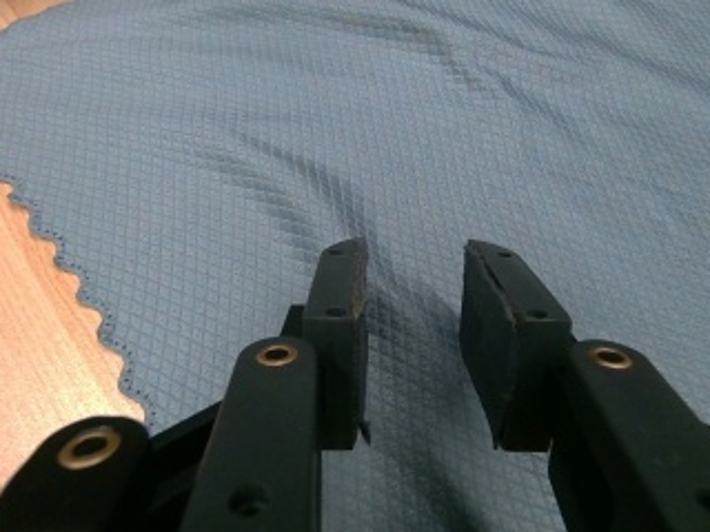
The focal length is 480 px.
How far from the camera would you say the faintly wrinkled cloth near (529,134) is? Report lengths in centimetres. Number only. -> 14.2
Estimate how far the spot at pixel (154,180) lies from the faintly wrinkled cloth near (529,134) in the physical scene. Report lengths in centimetres. Number only. -> 10.9
How far back from the lens is the spot at pixel (154,180)? Report lengths in centimetres. Number only. -> 13.7
distance from camera to the spot at pixel (387,413)? Report lengths in centimetres. Number only. -> 10.2
How far back from the lens is the spot at pixel (569,488)? Report lengths in centimetres. Number only. -> 6.4
Depth comparison between the spot at pixel (662,362) and the spot at pixel (580,60): which is farther? -> spot at pixel (580,60)
The spot at pixel (420,464) — depth? Report lengths in centimetres. Number only. -> 9.6
What is the true 3D distance from the spot at pixel (569,488) to the spot at pixel (500,287)? Report lengths in centimetres. Number only. -> 3.1
